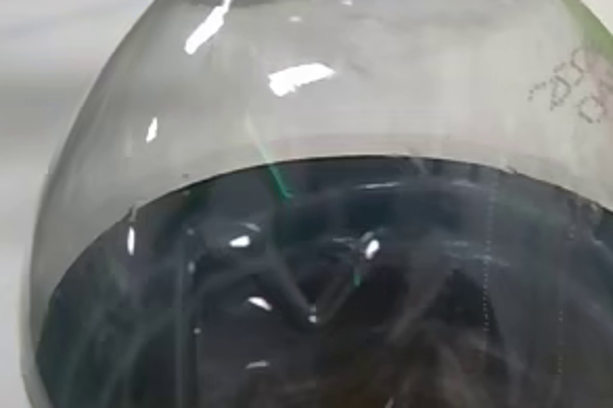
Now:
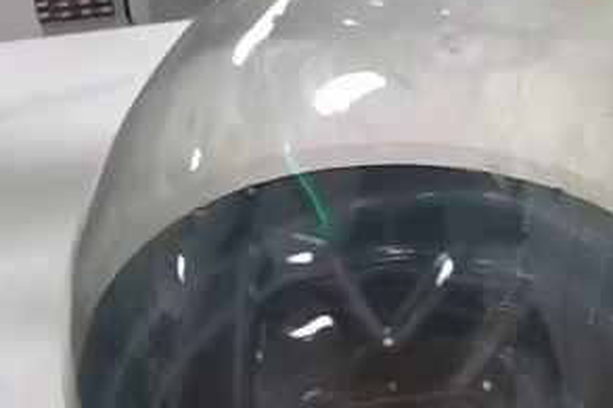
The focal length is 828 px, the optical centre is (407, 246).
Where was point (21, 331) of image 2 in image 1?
[18, 243]
